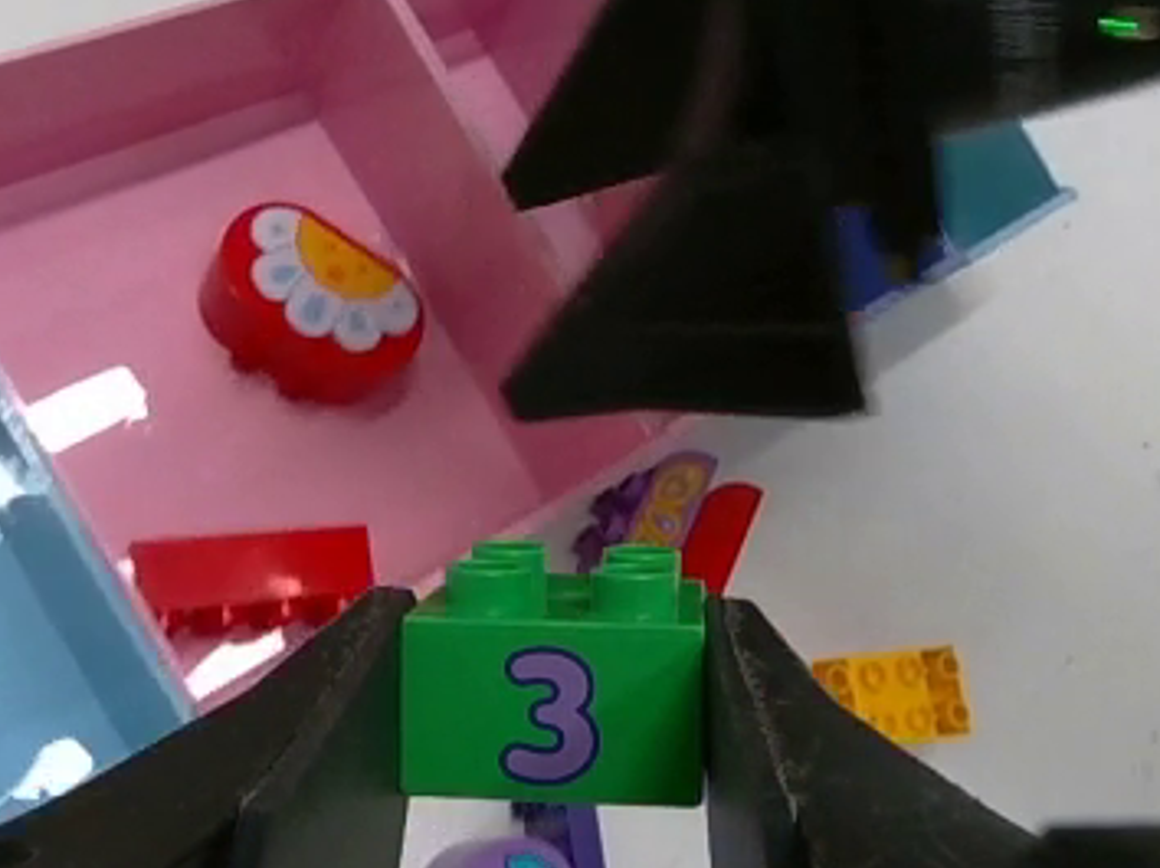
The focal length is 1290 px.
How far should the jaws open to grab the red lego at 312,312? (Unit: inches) ~2.4 in.
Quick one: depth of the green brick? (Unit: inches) ~5.2 in.
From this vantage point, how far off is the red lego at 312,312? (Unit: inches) ~14.5 in.
